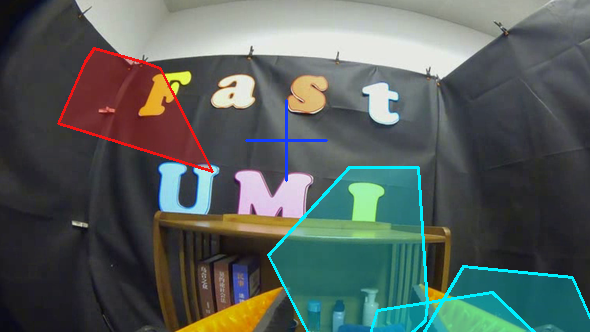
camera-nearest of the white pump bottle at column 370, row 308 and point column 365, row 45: white pump bottle at column 370, row 308
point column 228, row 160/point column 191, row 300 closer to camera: point column 191, row 300
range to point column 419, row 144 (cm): 109.9
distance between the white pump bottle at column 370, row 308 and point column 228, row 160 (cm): 85.7
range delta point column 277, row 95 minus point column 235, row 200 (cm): 16.4
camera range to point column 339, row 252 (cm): 71.3
